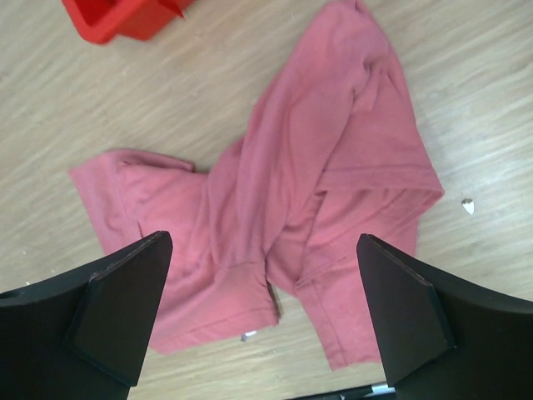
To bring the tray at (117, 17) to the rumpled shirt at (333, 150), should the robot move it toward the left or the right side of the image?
right
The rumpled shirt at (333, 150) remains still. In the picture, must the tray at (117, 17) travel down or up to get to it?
down
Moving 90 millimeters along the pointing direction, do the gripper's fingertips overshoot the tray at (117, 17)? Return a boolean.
False
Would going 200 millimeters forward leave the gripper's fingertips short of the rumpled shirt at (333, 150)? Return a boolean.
False
